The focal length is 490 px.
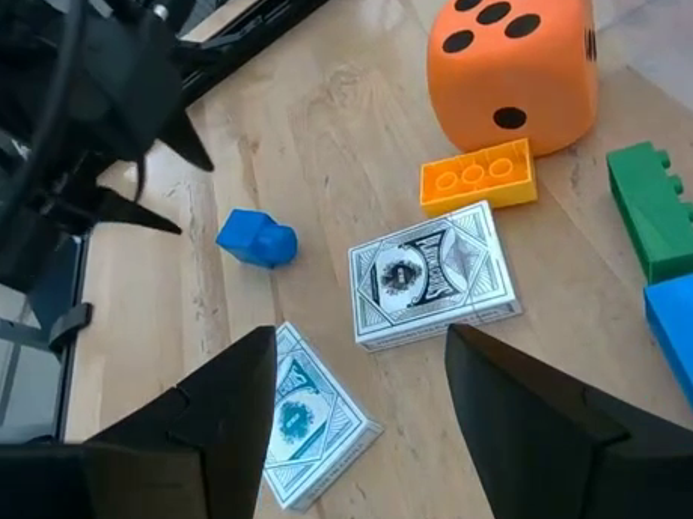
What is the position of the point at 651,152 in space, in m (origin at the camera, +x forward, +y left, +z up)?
(0.238, -0.143, 0.050)

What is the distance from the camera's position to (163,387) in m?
0.364

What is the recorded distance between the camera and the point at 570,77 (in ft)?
0.819

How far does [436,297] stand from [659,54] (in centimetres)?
19.6

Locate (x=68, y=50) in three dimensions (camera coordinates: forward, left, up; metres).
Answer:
(0.181, 0.108, 0.081)

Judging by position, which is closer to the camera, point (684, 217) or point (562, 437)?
point (562, 437)

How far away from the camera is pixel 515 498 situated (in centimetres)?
7.8

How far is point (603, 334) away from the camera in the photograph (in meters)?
0.238

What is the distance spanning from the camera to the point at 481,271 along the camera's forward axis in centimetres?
26.3

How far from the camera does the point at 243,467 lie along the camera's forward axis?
75 mm

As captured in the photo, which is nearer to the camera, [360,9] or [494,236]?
[494,236]

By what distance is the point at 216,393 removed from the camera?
0.070 metres

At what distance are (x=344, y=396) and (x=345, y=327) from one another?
54 mm

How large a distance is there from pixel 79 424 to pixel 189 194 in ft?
0.763

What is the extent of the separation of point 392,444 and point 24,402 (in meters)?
2.260

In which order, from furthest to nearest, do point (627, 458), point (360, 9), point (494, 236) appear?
point (360, 9) → point (494, 236) → point (627, 458)

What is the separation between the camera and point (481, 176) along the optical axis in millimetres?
290

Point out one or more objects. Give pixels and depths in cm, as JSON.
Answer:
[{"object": "orange die", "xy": [514, 62], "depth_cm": 24.7}, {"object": "green block", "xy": [657, 212], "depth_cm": 22.3}, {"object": "yellow-orange block", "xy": [476, 176], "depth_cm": 29.8}]
